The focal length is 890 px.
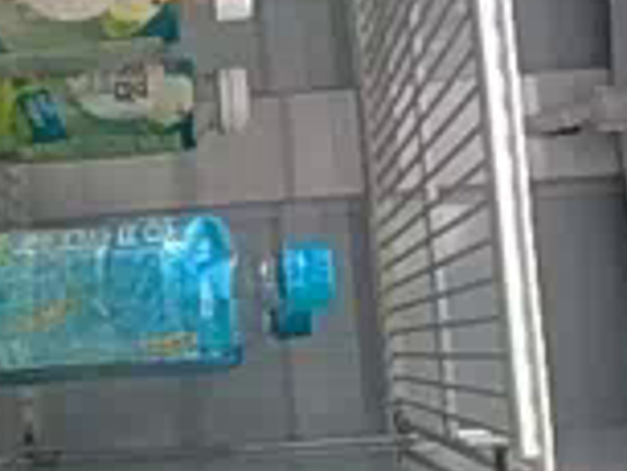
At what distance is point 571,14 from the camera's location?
0.743 m

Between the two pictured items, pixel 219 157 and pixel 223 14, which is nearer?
pixel 223 14

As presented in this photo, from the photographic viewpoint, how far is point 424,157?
1.775 feet

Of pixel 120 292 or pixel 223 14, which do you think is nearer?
pixel 120 292

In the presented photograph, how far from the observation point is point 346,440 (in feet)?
2.188

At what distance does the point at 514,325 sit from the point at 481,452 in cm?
11.3

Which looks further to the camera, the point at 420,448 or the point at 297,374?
the point at 297,374

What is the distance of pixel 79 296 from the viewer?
36.3 cm

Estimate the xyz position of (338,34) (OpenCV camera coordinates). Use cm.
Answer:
(1.7, -16.0, 73.5)

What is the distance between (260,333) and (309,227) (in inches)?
3.65

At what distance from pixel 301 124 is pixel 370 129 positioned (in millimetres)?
56

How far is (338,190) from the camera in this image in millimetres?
713

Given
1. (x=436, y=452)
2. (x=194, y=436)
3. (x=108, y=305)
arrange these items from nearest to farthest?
(x=108, y=305), (x=436, y=452), (x=194, y=436)

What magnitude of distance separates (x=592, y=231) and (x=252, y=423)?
11.86 inches

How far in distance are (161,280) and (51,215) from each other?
0.357 m

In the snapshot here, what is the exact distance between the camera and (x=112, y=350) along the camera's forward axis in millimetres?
371

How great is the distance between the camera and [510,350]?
36.7 cm

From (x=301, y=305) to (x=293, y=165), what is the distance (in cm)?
33.0

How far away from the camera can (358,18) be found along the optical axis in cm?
71.8

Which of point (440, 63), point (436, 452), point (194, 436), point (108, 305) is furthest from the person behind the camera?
point (194, 436)

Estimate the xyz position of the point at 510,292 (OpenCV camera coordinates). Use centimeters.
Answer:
(7.7, 2.4, 36.8)

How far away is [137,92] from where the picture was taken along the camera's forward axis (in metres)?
0.532

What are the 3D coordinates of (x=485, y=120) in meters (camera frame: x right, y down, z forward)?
(0.068, -0.046, 0.379)
